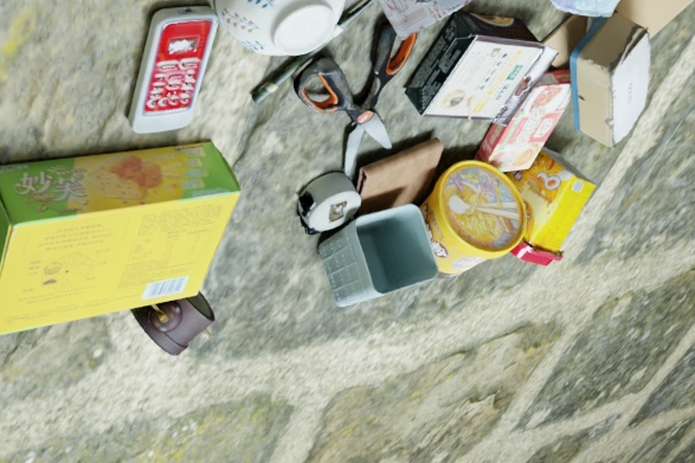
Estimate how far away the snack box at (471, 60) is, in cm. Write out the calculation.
Opposite edges: (519, 19), (437, 116)
Physical size ≈ 13.5 cm
Size in pixels = √((519 - 437)² + (116 - 19)²) = 127 px
Focal length ≈ 1090 px
Distance from the camera = focal length · physical size / size in pixels = 1090 · 13.5 / 127 = 115.9 cm
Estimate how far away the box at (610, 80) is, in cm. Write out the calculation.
Opposite edges: (615, 13), (602, 144)
Physical size ≈ 15.1 cm
Size in pixels = √((615 - 602)² + (144 - 13)²) = 132 px
Distance from the camera = focal length · physical size / size in pixels = 1090 · 15.1 / 132 = 124.7 cm
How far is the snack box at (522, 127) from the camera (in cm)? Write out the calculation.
Opposite edges: (564, 69), (502, 172)
Physical size ≈ 14.2 cm
Size in pixels = √((564 - 502)² + (172 - 69)²) = 120 px
Distance from the camera = focal length · physical size / size in pixels = 1090 · 14.2 / 120 = 129.0 cm
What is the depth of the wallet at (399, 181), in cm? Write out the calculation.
Opposite edges: (356, 185), (443, 148)
Physical size ≈ 10.8 cm
Size in pixels = √((443 - 356)² + (185 - 148)²) = 95 px
Distance from the camera = focal length · physical size / size in pixels = 1090 · 10.8 / 95 = 123.9 cm
